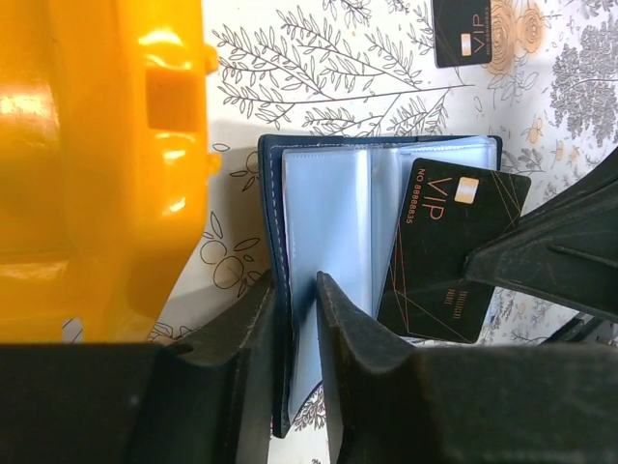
Input: Pushing it toward the image centre, which direction does the dark card seen at (458,207) go: right or left?
Output: Left.
Input: If this photo were cut into a left photo and a right photo, which one, left or right, would the dark card seen at (458,207) mostly fit into?
Output: Right.
